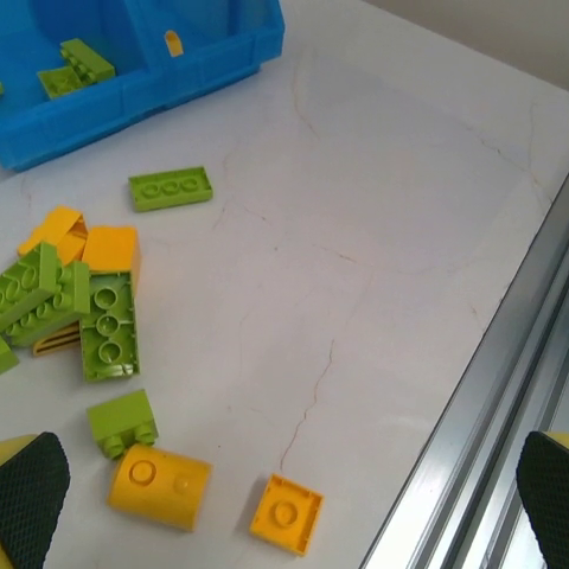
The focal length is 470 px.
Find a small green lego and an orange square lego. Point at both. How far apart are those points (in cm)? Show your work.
Small green lego: at (122, 421), depth: about 24.6 cm
Orange square lego: at (285, 515), depth: about 24.9 cm
Offset in the image plane: about 10.0 cm
Depth offset = 24.9 - 24.6 = 0.3 cm
Distance = sqrt(offset in the image plane^2 + depth offset^2) = sqrt(10.0^2 + 0.3^2) = 10.0 cm
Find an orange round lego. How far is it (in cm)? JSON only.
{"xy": [158, 486], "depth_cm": 23.2}
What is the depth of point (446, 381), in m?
0.320
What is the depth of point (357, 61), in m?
0.562
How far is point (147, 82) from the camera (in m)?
0.398
